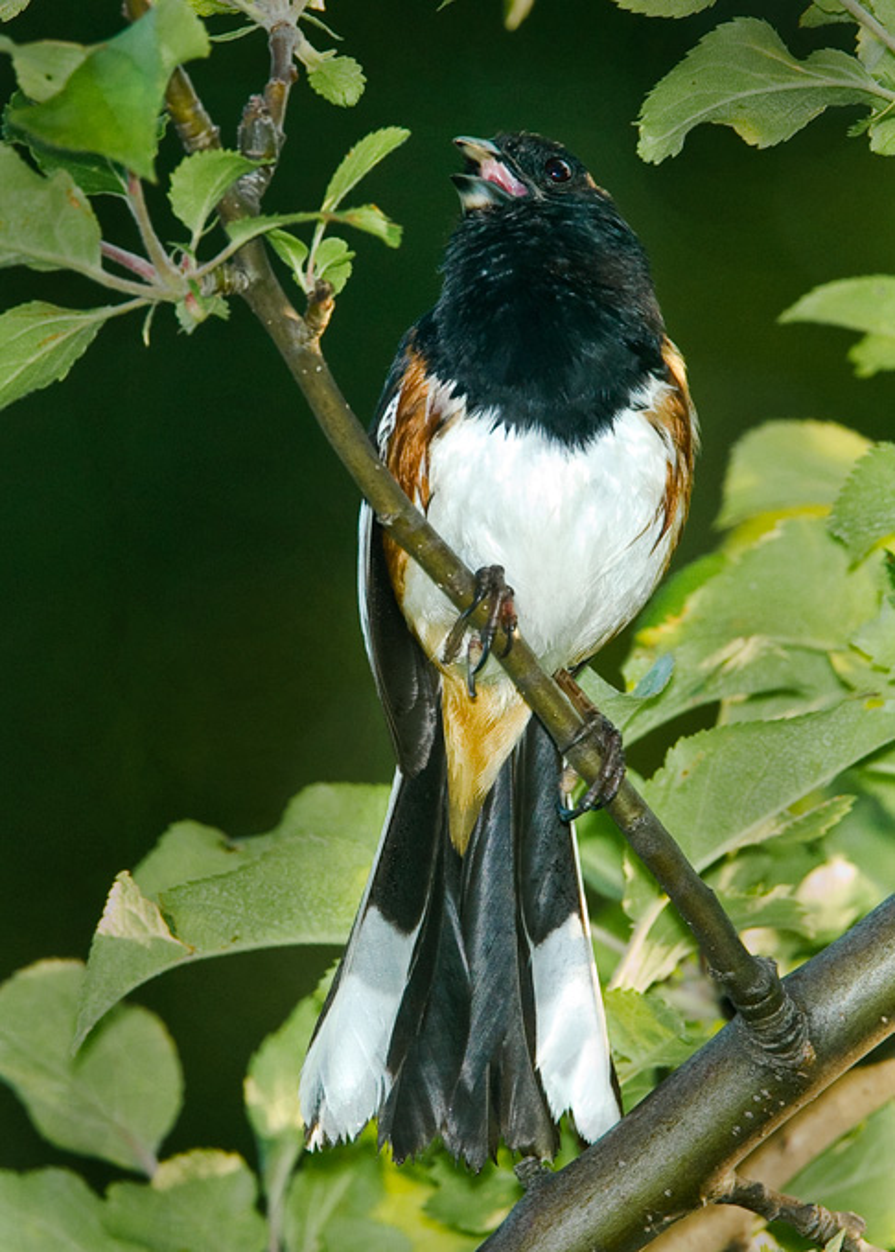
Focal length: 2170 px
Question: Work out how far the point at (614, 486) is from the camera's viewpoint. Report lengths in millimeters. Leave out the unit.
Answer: 422

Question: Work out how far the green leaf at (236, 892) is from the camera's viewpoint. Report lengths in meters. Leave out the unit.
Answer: 0.338

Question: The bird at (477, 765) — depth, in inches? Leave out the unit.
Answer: 17.4

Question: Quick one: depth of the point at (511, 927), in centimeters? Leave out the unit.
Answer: 41.9

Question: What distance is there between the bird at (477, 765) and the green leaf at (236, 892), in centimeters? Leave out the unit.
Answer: 11.2

